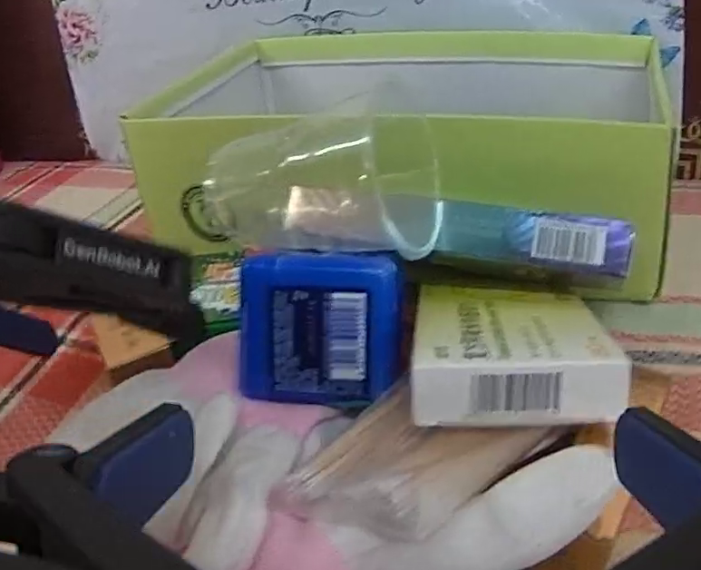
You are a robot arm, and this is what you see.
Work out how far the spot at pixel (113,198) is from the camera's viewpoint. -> It's roughly 0.475 metres from the lens.
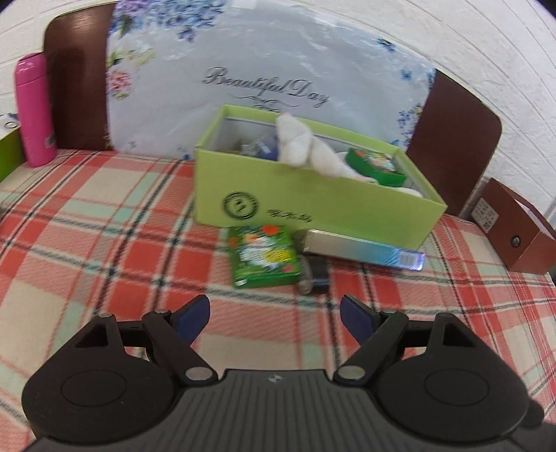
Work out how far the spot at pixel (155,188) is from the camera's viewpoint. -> It's roughly 0.296 metres from the lens.
